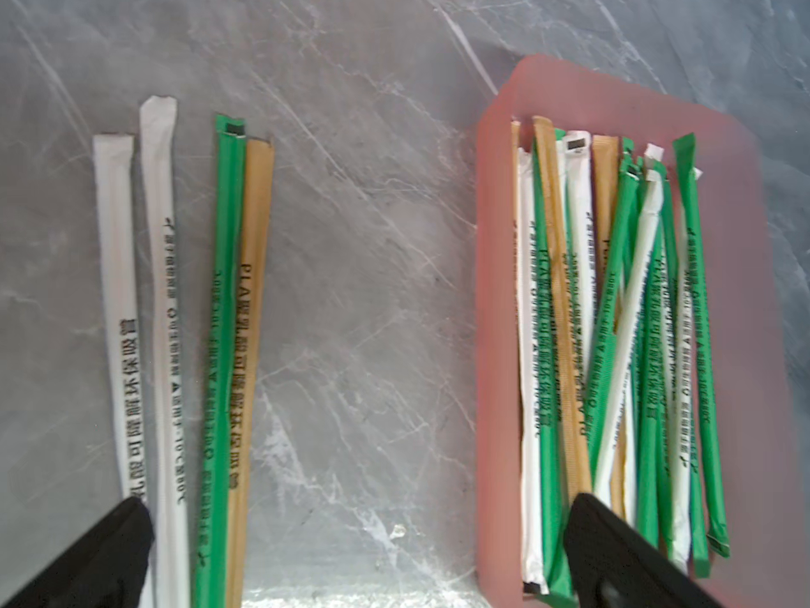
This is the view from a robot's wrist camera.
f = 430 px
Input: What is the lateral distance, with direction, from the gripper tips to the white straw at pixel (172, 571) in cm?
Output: Left 7.6 cm
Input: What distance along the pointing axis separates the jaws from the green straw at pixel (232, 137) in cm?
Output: 14.9 cm
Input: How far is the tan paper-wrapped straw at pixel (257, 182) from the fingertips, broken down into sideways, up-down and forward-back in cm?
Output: Left 5.1 cm, up 3.3 cm, forward 13.8 cm
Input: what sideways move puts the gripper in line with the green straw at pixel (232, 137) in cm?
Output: Left 6.3 cm
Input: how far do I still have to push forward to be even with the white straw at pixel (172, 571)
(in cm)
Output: 4.1 cm
